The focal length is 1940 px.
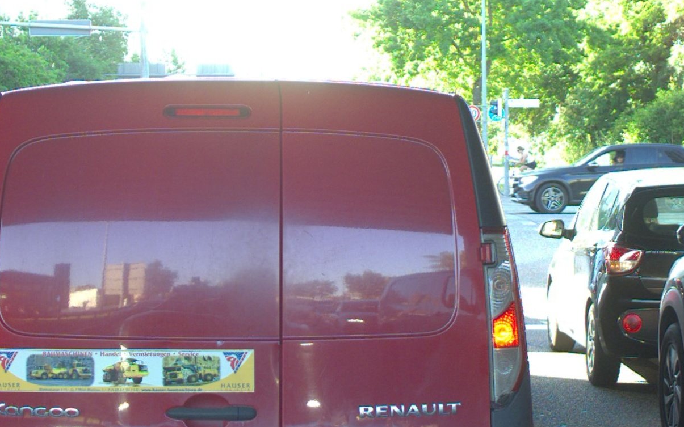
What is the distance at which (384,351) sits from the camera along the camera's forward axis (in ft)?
16.7

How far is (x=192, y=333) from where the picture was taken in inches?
199

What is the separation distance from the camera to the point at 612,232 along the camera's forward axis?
42.1 feet

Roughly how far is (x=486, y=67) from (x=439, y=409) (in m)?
70.3

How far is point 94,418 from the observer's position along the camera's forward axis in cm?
515

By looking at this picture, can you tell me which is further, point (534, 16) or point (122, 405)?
point (534, 16)

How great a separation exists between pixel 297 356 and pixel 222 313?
0.23 metres

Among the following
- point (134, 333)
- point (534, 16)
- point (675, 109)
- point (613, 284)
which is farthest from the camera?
point (675, 109)

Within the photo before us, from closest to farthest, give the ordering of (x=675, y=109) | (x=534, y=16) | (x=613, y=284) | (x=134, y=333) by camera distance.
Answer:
(x=134, y=333)
(x=613, y=284)
(x=534, y=16)
(x=675, y=109)

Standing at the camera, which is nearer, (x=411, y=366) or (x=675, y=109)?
(x=411, y=366)

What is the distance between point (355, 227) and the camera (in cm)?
512

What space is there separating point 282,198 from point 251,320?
1.09 ft

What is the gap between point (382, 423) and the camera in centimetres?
512

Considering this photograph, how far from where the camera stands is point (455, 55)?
75312 mm

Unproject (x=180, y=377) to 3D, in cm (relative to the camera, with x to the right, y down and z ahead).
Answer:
(-42, 43, 508)

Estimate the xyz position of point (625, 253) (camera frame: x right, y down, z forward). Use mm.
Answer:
(1917, 266, 13184)

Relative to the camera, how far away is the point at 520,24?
72.2m

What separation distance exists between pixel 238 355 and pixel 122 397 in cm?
33

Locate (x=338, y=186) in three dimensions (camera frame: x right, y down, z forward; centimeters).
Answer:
(-1, -7, 515)

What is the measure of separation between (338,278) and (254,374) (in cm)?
34

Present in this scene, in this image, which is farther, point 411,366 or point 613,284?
point 613,284

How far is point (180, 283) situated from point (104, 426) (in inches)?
16.4

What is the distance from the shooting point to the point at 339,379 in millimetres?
5084
